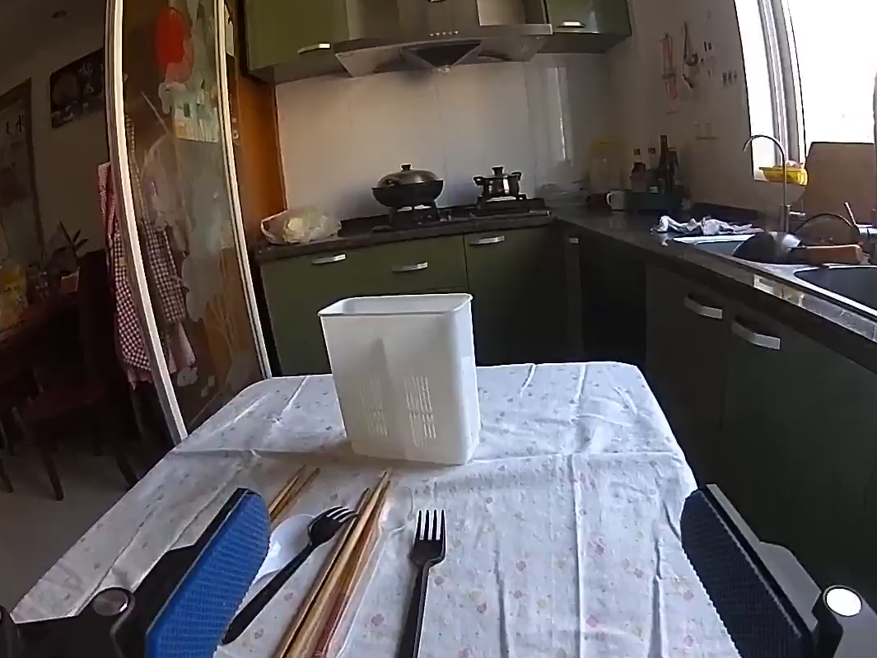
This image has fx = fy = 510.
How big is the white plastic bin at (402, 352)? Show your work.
Real size ≈ 16.6 cm
Opposite edges: (394, 295), (405, 459)
Size in the image = √((405 - 394)² + (459 - 295)²) = 164 px
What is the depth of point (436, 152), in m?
2.426
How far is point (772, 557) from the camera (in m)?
0.075
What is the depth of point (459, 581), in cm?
34.4
